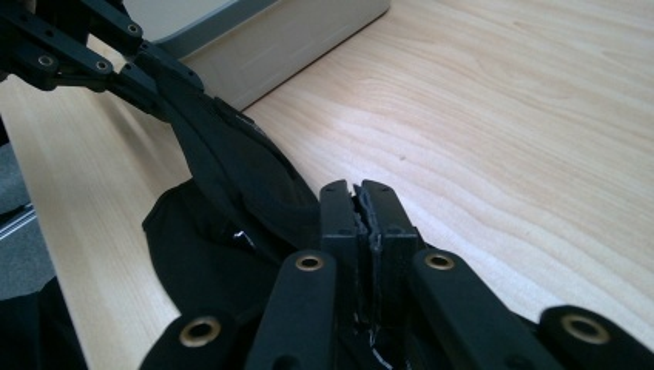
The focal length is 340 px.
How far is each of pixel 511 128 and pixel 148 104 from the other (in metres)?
0.239

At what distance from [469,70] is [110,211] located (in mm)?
312

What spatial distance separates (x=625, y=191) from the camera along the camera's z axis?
7.89 inches

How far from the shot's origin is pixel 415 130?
25.4 centimetres

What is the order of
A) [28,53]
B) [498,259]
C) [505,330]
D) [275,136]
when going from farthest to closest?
[275,136] → [498,259] → [28,53] → [505,330]

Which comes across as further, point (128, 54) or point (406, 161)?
point (406, 161)

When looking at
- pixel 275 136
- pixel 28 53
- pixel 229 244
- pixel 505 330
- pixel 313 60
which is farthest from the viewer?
pixel 313 60

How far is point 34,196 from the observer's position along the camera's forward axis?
0.282 meters

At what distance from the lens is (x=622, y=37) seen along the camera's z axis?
0.270 m

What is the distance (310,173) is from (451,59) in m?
0.163

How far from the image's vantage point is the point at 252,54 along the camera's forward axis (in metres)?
0.263

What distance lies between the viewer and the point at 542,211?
202 mm

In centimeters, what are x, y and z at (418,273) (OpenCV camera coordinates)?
(1.9, 1.8, 6.9)

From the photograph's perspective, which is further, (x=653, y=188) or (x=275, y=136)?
(x=275, y=136)

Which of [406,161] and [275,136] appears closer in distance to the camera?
[406,161]

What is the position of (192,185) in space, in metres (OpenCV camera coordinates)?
(-0.101, 0.001, 0.253)

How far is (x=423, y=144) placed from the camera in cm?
24.5

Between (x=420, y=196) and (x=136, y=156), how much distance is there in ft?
0.782

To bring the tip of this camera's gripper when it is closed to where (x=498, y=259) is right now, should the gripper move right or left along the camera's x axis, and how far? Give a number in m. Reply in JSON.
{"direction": "right", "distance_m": 0.090}

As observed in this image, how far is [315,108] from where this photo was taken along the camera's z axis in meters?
0.285

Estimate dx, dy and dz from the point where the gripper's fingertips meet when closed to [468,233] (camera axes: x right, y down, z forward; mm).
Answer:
(77, 23, 90)

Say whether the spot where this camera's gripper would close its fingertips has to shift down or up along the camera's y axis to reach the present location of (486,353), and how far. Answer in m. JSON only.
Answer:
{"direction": "down", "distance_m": 0.018}

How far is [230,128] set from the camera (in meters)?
0.186

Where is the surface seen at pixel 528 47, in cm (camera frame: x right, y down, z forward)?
(17.2, -11.7, 28.4)

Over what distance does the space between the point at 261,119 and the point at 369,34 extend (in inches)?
5.58

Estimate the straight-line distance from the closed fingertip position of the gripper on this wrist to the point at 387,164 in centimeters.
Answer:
13.5

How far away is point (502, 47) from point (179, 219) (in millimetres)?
299
